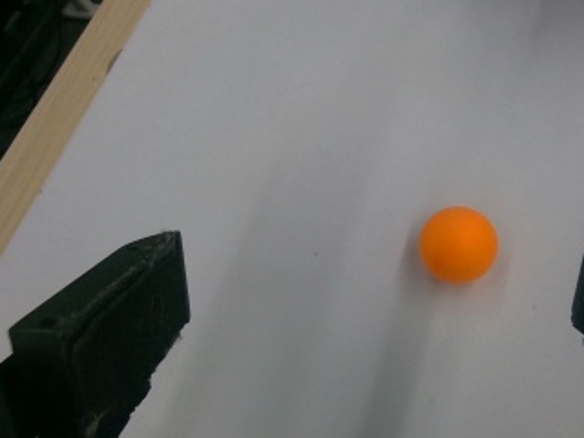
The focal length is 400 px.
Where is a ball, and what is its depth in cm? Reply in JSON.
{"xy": [458, 243], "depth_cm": 19.3}
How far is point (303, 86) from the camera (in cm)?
29.9
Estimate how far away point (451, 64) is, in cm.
27.7
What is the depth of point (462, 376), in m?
0.205
